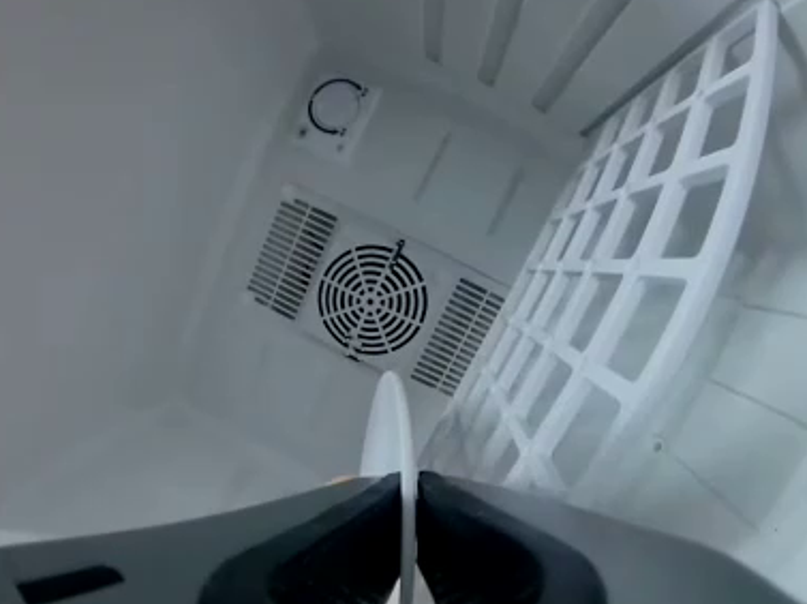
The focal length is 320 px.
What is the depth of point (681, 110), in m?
0.086
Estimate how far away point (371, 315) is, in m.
0.234
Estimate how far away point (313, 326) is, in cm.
24.4
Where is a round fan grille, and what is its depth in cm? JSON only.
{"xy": [371, 294], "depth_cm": 22.9}
